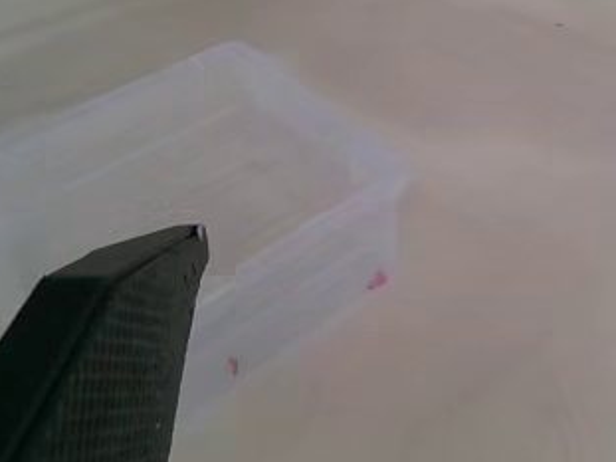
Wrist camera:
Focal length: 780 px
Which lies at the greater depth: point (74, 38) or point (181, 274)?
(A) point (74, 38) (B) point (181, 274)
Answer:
A
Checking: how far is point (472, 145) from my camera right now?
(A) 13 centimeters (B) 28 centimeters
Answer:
B
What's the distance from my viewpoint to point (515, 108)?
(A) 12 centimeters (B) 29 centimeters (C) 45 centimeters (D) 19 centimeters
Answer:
B
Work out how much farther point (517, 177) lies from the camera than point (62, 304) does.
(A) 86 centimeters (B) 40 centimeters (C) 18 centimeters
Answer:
C
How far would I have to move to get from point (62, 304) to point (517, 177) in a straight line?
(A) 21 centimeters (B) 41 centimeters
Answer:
A
